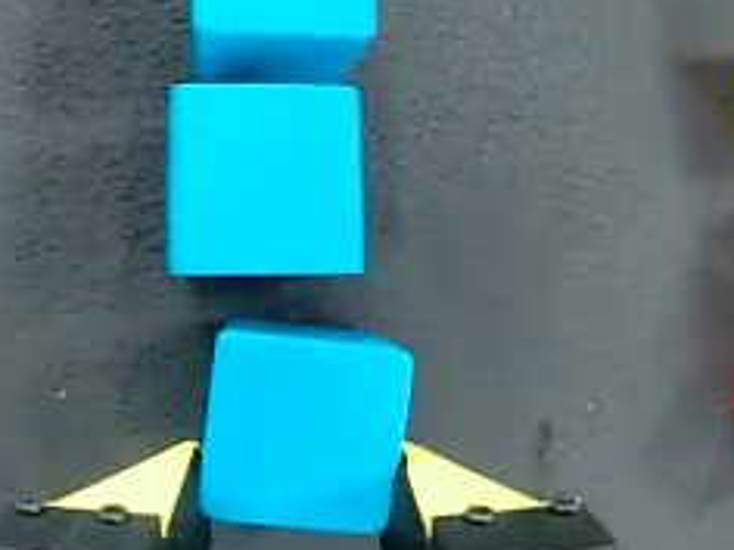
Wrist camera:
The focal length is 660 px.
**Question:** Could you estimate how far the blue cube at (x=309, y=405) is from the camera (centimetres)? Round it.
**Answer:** 9 cm

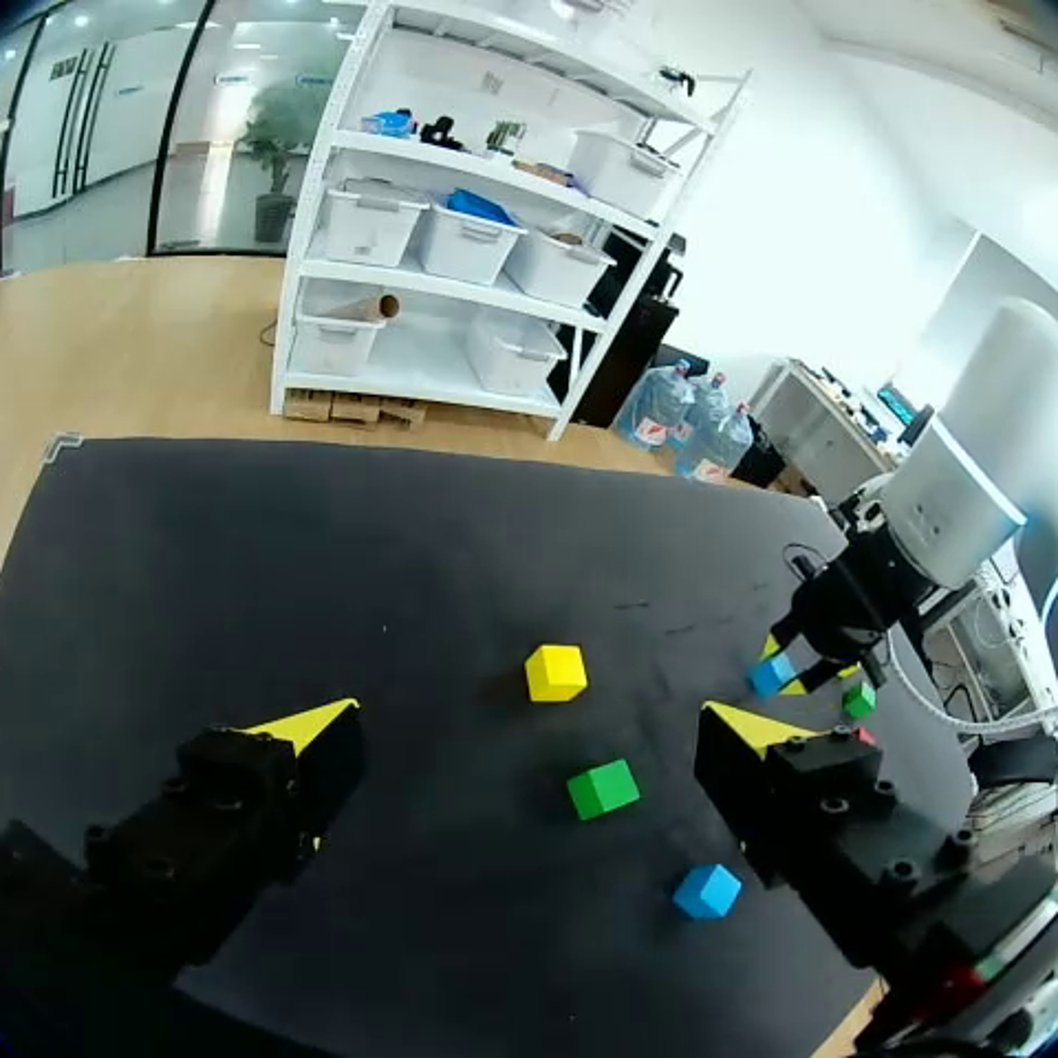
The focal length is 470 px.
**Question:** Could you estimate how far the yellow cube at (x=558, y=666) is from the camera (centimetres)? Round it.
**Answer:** 30 cm

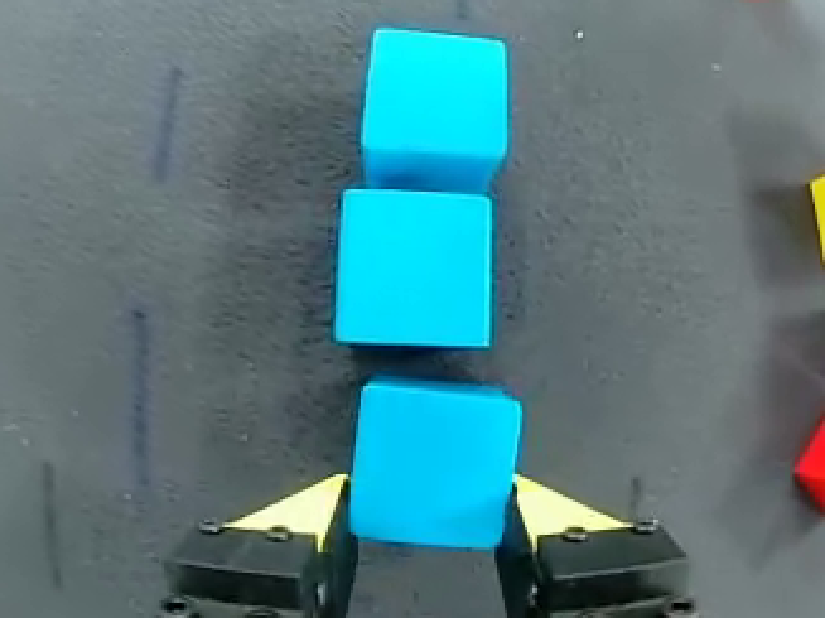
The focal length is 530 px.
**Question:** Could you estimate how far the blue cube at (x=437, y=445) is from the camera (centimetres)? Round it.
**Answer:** 9 cm

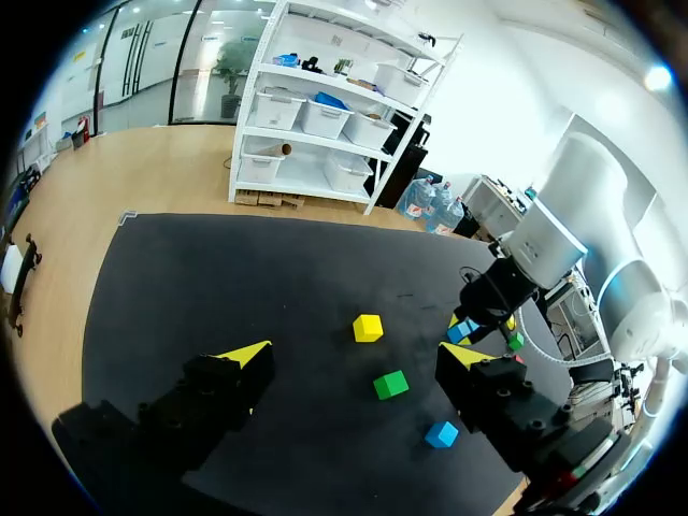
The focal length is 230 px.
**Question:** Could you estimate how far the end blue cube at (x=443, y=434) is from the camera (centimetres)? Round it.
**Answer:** 22 cm

